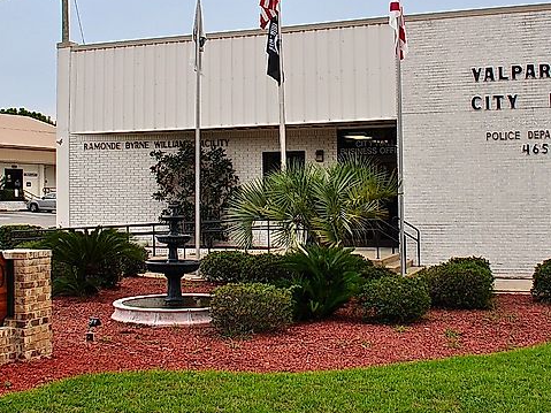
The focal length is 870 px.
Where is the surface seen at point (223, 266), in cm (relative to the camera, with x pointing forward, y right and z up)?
(1384, -82, -95)

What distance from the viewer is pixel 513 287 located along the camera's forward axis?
15.0 m

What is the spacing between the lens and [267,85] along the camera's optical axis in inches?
763

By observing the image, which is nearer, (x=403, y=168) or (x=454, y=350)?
(x=454, y=350)

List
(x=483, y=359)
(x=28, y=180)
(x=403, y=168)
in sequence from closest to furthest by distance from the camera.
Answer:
1. (x=483, y=359)
2. (x=403, y=168)
3. (x=28, y=180)

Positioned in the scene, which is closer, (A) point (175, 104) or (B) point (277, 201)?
(B) point (277, 201)

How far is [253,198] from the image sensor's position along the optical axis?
12.9m

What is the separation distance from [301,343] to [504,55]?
9405 millimetres

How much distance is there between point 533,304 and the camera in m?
12.8

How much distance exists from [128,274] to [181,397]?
9.05 metres

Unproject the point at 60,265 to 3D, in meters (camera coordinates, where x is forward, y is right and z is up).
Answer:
(13.17, -3.23, -0.88)

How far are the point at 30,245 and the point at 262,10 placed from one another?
5.37 meters

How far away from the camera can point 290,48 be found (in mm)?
19004

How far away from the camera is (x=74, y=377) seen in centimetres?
750

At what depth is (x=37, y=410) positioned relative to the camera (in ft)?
20.9

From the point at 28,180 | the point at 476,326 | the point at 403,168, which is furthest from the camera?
the point at 28,180

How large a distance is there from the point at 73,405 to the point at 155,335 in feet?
11.4

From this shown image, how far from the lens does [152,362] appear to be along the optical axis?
833 centimetres

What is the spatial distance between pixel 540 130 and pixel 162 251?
9.02 metres

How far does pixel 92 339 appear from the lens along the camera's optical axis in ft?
31.5

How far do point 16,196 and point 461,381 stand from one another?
48860 millimetres

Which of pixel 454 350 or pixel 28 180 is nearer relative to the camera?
pixel 454 350

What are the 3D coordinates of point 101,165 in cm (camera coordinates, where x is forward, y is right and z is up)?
(2169, -431, 103)
